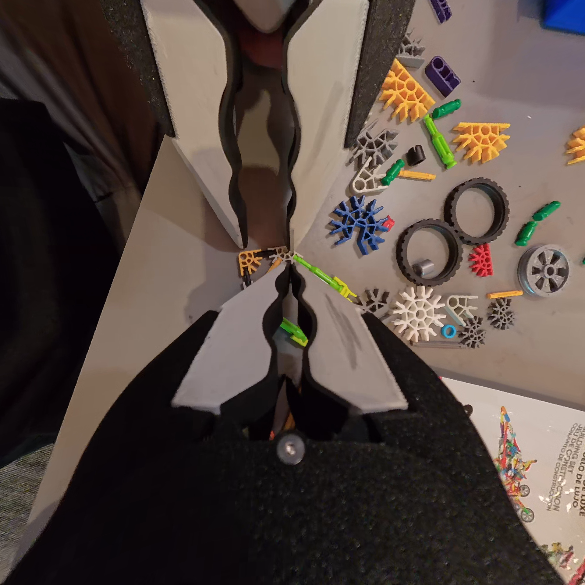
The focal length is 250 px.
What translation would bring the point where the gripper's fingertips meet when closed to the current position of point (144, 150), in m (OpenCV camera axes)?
(-0.158, -0.136, 0.109)

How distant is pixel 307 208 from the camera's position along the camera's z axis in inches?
4.77

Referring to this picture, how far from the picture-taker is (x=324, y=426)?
76 mm

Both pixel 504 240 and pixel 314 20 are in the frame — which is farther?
pixel 504 240

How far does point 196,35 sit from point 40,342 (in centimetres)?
18.7

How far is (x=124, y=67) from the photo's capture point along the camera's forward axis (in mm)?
233

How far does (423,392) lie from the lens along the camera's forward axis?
6.7 cm

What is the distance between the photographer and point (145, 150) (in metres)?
0.261

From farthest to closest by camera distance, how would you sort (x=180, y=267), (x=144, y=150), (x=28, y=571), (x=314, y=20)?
(x=144, y=150)
(x=180, y=267)
(x=314, y=20)
(x=28, y=571)

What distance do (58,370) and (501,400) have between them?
12.27 inches

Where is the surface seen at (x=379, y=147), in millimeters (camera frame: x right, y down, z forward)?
(55, -91, 155)

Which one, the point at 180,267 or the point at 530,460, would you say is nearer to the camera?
the point at 180,267

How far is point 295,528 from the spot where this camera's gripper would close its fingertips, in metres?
0.124

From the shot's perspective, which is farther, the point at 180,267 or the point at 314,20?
the point at 180,267

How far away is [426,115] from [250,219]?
13.6 cm

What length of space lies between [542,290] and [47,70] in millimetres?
435

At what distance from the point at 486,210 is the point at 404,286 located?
3.15 inches

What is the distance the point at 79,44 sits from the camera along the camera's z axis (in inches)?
8.57

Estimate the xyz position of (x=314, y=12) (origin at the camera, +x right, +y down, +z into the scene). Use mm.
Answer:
(7, -86, 75)

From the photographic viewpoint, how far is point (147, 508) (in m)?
0.043

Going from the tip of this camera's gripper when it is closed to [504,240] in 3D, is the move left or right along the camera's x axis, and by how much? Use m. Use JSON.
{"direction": "right", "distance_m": 0.151}

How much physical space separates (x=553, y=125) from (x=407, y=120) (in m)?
0.111

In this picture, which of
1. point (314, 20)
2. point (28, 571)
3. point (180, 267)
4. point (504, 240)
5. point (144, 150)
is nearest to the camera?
point (28, 571)

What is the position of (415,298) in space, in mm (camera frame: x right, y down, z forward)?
(85, 4, 170)

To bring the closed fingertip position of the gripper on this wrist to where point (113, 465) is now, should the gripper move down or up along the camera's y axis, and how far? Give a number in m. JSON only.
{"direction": "down", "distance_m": 0.051}

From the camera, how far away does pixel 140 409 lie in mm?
62

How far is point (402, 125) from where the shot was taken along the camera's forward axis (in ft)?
0.532
